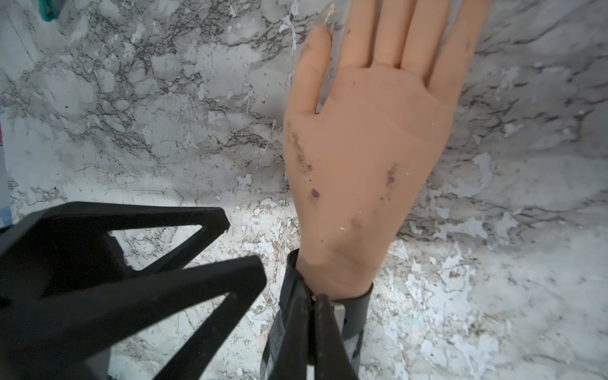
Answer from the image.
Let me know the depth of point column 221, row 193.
About 7.6 inches.
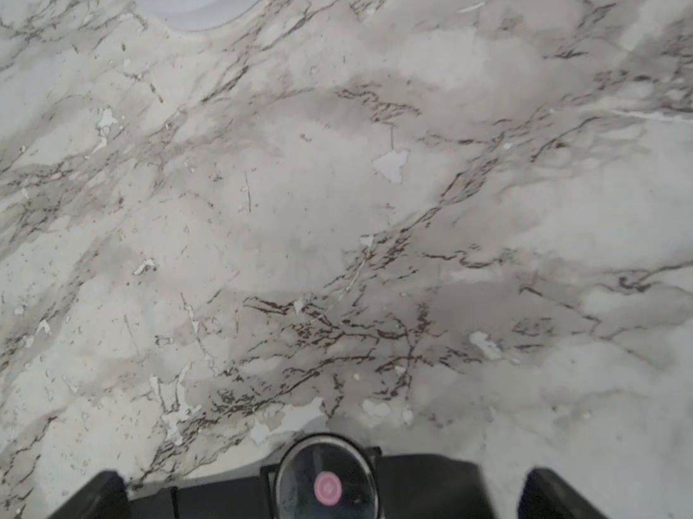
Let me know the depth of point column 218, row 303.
About 7.5 inches.
